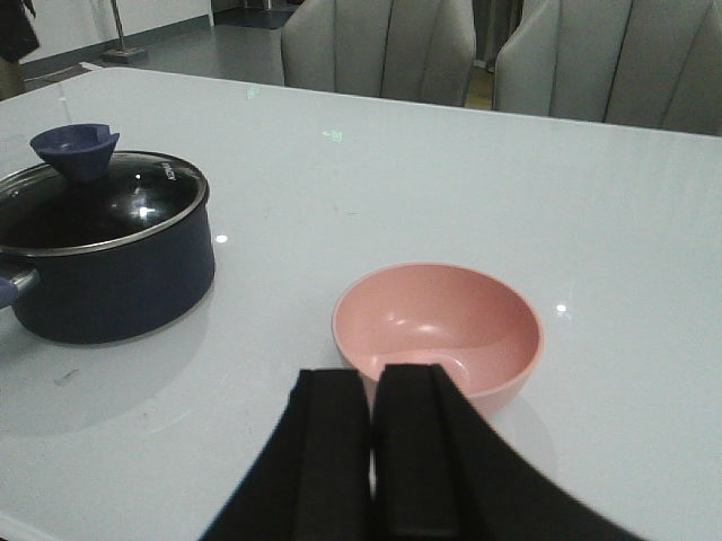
camera-to-surface at (575, 258) distance: 52 cm.
camera-to-surface at (421, 384) distance: 10 cm.
camera-to-surface at (718, 378) distance: 39 cm.
camera-to-surface at (591, 114) distance: 118 cm.
camera-to-surface at (681, 426) distance: 35 cm.
camera-to-surface at (676, 202) distance: 61 cm.
